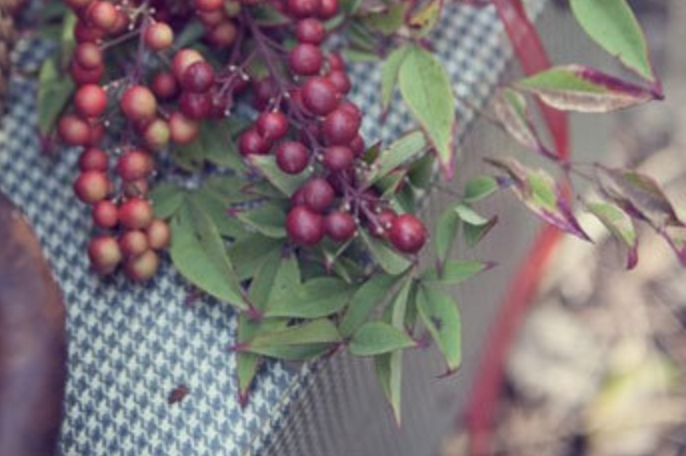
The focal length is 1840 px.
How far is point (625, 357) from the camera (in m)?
0.565
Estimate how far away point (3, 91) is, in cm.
42.3
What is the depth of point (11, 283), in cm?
35.0
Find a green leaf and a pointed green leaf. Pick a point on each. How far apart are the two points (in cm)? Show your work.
Green leaf: at (585, 89), depth ≈ 39.3 cm
Pointed green leaf: at (429, 99), depth ≈ 38.9 cm
Gap in the image plane ≈ 3.4 cm
Depth gap = 39.3 − 38.9 = 0.4 cm
Straight-line distance = √(gap in the image plane² + depth gap²) = √(3.4² + 0.4²) = 3.4 cm
